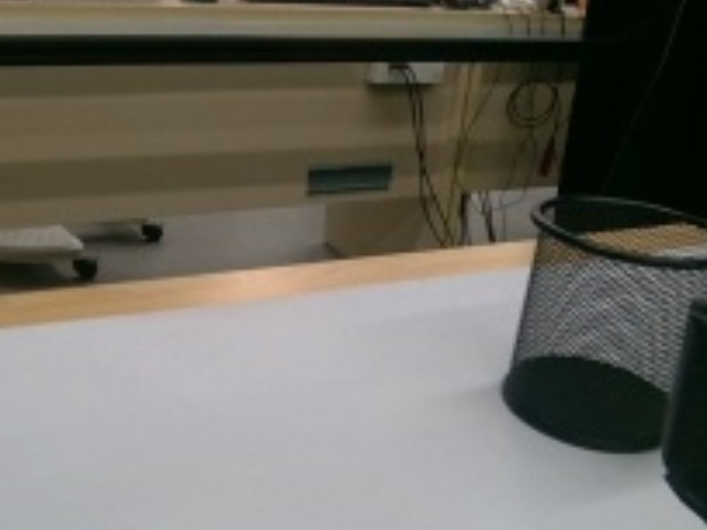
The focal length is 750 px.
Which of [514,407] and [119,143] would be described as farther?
[119,143]

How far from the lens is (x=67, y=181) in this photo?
1423 mm

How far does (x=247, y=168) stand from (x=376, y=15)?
410 millimetres

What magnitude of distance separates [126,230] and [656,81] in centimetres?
152.0

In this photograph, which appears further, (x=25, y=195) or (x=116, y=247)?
(x=116, y=247)

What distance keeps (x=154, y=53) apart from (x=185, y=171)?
451 mm

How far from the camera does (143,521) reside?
282mm

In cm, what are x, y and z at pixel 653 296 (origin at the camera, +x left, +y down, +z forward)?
(-12.4, 1.4, 33.9)

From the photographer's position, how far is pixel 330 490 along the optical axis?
1.038ft

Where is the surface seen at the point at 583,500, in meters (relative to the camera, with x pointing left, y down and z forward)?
(-0.095, 0.099, 0.331)

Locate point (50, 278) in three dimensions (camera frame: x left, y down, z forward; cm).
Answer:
(80.4, 3.6, 190.0)

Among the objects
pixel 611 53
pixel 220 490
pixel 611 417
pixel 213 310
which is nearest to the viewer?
pixel 220 490

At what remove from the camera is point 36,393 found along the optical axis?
1.167ft

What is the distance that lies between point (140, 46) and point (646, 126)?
0.975 m

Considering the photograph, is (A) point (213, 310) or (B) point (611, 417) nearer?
(B) point (611, 417)

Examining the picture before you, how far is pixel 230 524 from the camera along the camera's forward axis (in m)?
0.288

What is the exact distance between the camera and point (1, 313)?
476 millimetres

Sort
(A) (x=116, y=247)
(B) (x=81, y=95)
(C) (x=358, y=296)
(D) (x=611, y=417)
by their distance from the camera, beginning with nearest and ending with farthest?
(D) (x=611, y=417), (C) (x=358, y=296), (B) (x=81, y=95), (A) (x=116, y=247)

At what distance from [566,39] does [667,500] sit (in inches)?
49.06

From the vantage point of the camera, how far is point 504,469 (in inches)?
13.58

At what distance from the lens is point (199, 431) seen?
1.125 feet

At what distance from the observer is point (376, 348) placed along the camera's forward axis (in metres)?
0.443

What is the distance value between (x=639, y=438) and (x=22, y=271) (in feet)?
6.114
